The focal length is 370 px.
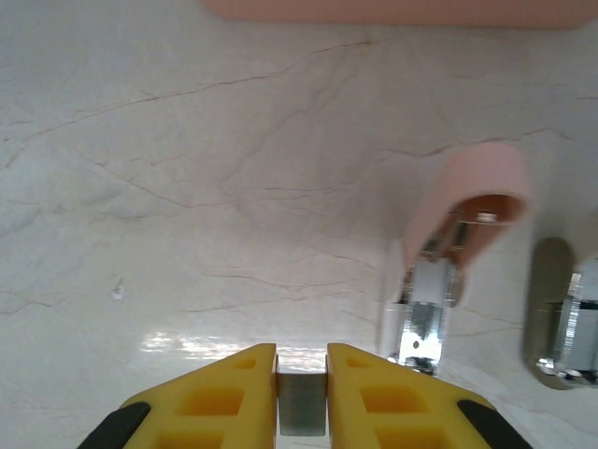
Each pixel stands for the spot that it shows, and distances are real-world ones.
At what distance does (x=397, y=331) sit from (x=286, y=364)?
2.16 inches

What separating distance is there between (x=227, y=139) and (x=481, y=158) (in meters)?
0.106

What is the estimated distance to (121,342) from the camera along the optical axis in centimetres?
17.9

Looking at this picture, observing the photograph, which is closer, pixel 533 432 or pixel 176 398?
pixel 176 398

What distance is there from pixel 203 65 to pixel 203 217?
0.219 ft

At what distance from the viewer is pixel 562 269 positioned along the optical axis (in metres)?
0.138

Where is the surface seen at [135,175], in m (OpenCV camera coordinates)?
(-0.073, -0.023, 0.169)

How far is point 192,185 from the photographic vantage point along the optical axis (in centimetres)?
16.7

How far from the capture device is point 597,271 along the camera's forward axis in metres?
0.135

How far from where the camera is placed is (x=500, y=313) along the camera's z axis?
6.34 inches

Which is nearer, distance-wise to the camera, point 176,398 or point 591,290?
point 176,398

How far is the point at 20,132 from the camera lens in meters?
0.171

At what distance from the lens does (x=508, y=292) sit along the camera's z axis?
16.0cm

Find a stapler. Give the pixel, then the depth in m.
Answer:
(425, 318), 0.144 m

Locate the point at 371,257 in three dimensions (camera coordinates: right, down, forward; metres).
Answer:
(0.034, 0.014, 0.163)

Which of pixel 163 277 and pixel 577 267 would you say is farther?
pixel 163 277

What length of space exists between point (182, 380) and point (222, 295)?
10.1 cm

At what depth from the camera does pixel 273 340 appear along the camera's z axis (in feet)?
0.564
